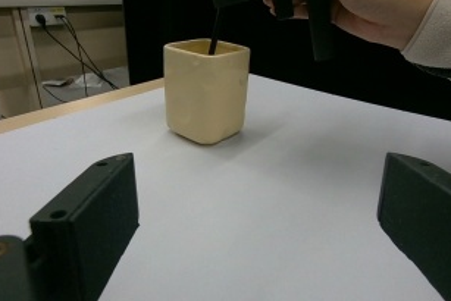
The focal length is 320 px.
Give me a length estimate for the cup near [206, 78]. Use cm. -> 13.9 centimeters
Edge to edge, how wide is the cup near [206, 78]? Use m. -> 0.097 meters
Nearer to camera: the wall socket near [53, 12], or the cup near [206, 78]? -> the cup
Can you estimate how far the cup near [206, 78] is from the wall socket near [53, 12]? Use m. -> 1.396 meters
